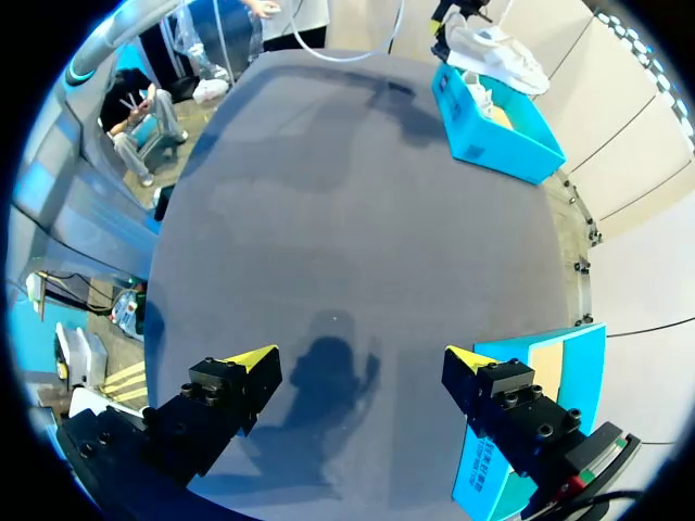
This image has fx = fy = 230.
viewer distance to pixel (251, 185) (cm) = 39.0
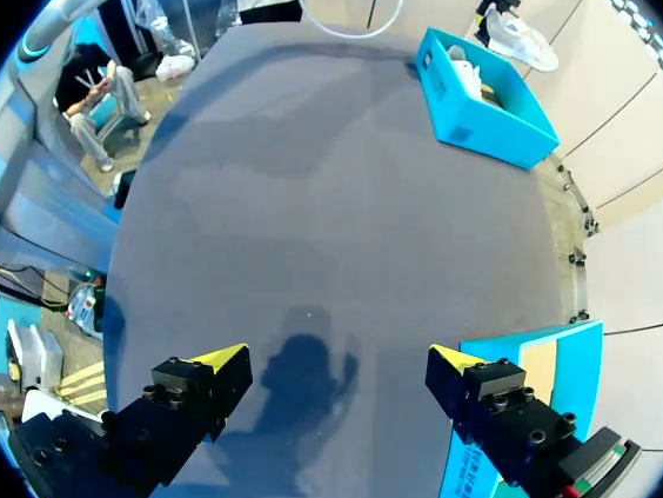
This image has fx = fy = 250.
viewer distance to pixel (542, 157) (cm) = 41.7
